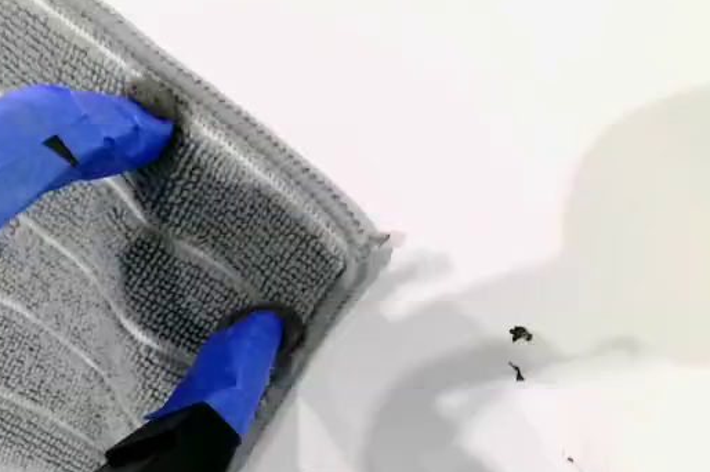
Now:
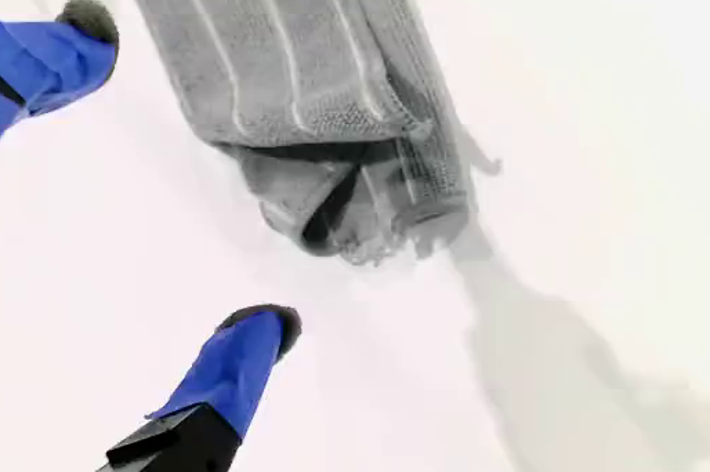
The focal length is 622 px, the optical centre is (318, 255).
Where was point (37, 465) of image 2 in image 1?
out of view
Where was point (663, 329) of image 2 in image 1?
out of view
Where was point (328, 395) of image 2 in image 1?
out of view
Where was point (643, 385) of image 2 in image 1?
out of view
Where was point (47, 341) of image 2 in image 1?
out of view
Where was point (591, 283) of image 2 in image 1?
out of view
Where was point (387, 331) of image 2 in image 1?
out of view
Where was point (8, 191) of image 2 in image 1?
out of view
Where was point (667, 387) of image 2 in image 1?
out of view
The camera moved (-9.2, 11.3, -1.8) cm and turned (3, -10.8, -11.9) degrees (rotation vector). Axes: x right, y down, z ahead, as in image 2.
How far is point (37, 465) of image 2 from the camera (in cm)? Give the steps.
Same point in image 1: out of view, so can't triangulate
Depth by eye ≈ 41.6 cm
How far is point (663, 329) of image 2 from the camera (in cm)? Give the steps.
Same point in image 1: out of view, so can't triangulate
Depth by eye ≈ 20.4 cm
